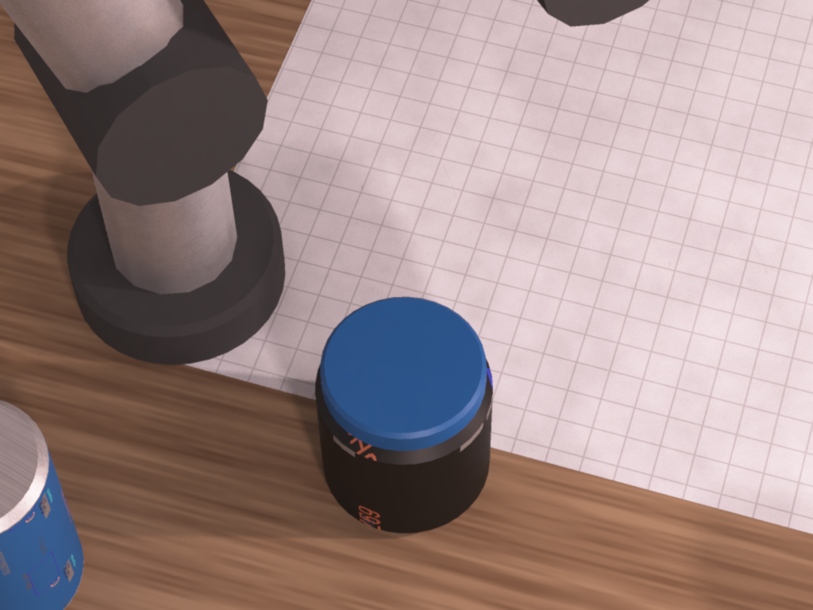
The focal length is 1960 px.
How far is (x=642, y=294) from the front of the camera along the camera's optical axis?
103.8cm

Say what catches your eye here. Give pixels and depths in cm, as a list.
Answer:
- jar [404, 415]: 88.9 cm

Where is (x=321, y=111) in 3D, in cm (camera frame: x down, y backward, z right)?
(-10.9, -110.9, -4.8)

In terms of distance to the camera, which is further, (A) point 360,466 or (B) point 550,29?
(B) point 550,29

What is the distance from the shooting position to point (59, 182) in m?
1.08

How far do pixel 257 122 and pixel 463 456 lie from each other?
0.596 ft

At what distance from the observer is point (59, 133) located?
3.621ft

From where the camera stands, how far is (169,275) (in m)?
0.99

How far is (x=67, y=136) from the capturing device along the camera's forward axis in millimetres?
1102

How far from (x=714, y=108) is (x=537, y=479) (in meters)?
0.26

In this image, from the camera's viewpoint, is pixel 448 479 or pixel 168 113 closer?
pixel 168 113

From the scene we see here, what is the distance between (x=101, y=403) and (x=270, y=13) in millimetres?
274

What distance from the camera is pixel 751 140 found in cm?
109.3

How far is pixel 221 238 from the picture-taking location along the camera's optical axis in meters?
0.99

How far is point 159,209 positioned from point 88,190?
15.4 centimetres

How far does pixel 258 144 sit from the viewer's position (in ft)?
3.60

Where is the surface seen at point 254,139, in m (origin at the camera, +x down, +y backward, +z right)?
(-0.077, -0.908, -0.070)
